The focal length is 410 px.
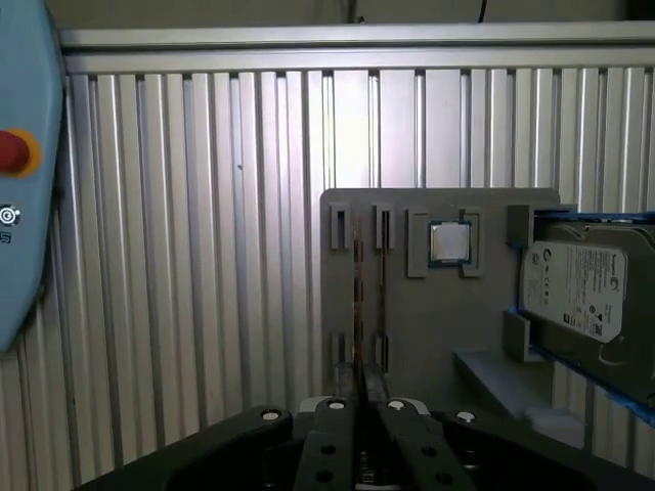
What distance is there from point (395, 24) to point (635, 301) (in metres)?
0.272

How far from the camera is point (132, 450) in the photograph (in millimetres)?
365

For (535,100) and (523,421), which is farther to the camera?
(535,100)

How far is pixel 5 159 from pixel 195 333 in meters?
0.196

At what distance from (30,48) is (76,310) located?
214 millimetres

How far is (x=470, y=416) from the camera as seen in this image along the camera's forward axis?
10.4 cm

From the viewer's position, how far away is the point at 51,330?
1.168ft

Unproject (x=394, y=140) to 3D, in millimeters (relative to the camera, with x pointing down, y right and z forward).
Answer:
(-94, 57, 346)

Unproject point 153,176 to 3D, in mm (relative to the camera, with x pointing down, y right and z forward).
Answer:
(-63, -151, 346)

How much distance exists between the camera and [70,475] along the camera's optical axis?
0.368 meters

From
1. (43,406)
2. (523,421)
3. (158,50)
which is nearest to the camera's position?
(523,421)

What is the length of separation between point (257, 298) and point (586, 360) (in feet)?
0.827

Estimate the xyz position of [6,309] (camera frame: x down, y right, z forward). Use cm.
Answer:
(4.8, -26.0, 32.3)

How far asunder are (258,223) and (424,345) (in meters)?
0.180

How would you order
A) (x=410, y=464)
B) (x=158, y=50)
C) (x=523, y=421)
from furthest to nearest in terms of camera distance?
(x=158, y=50)
(x=523, y=421)
(x=410, y=464)

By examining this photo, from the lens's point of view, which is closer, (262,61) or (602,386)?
(602,386)

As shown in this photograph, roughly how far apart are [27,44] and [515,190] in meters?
0.407

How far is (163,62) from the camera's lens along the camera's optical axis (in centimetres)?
33.7

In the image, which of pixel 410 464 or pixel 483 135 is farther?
pixel 483 135

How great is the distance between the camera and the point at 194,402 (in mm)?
363

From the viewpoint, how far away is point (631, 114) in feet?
1.141

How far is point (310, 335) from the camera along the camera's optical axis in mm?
362

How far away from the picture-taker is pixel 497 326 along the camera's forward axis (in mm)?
353
